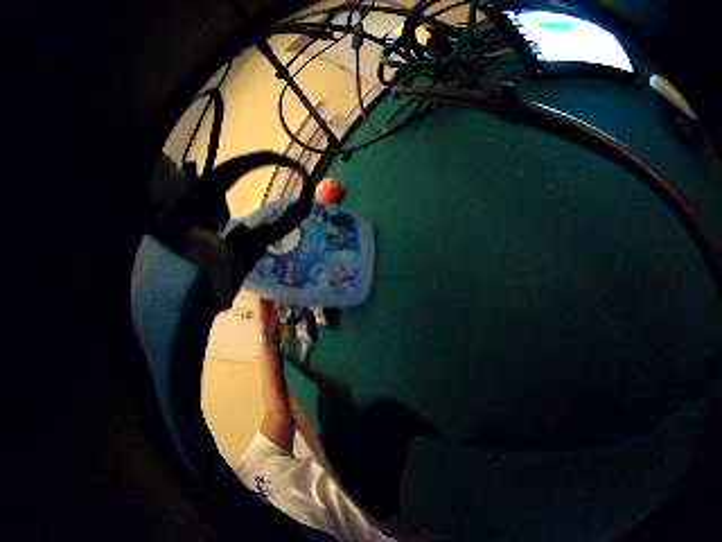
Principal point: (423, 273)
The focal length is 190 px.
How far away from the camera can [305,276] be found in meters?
0.12

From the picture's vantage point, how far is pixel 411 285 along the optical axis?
0.13m

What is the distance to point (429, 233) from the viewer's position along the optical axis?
0.413 feet

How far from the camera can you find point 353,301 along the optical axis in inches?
6.08

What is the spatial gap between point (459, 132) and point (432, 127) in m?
0.06

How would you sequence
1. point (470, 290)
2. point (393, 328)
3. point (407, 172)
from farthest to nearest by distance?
point (407, 172), point (393, 328), point (470, 290)

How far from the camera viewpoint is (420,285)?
0.394ft

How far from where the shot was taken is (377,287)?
158 millimetres

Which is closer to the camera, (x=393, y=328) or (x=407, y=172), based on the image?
(x=393, y=328)

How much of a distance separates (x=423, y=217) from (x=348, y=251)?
68 millimetres

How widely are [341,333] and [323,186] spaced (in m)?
0.28

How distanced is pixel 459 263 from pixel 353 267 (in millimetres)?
92

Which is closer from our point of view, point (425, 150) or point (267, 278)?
point (267, 278)

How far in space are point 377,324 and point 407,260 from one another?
58 millimetres

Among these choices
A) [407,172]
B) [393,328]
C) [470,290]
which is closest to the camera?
[470,290]

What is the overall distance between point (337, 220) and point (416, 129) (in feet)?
0.54

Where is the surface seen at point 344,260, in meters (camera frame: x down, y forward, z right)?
(-0.010, 0.143, -0.065)

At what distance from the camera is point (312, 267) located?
12.3cm

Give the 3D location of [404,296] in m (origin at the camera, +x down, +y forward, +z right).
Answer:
(0.016, 0.129, -0.013)

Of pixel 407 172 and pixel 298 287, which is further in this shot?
pixel 407 172

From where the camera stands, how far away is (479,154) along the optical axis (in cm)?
11.1

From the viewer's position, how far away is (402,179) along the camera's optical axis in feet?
0.58

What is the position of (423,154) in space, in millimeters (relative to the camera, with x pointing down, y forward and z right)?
(-120, 162, -1)
